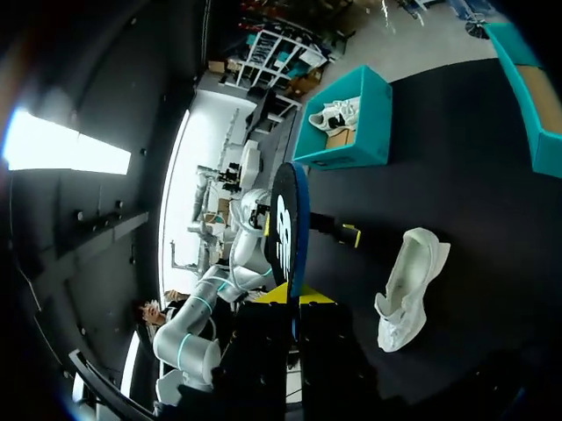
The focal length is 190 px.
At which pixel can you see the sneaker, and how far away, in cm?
(408, 284), 28.4 cm

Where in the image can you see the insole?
(289,228)

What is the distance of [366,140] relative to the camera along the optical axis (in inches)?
16.49

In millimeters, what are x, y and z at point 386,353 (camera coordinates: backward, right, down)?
(-332, 237, 357)

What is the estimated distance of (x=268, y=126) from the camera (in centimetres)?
441.1

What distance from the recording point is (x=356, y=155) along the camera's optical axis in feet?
1.570

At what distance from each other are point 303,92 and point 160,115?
361.4 centimetres

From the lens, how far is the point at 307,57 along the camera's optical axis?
95.21 inches

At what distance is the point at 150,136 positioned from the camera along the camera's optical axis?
3280 millimetres

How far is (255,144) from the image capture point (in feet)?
7.705

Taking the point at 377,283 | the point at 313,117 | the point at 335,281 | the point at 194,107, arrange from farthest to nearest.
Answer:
the point at 194,107 > the point at 313,117 > the point at 335,281 > the point at 377,283

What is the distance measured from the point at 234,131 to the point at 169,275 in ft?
14.497

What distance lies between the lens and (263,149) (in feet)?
6.324

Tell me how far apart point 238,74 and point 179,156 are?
2.547m

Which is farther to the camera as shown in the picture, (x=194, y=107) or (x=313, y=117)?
(x=194, y=107)

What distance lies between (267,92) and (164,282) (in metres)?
5.610

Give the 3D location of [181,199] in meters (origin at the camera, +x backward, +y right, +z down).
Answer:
(-4.090, -2.915, -0.420)

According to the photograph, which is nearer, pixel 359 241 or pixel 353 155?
pixel 353 155

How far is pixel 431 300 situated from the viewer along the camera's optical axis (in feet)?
0.933
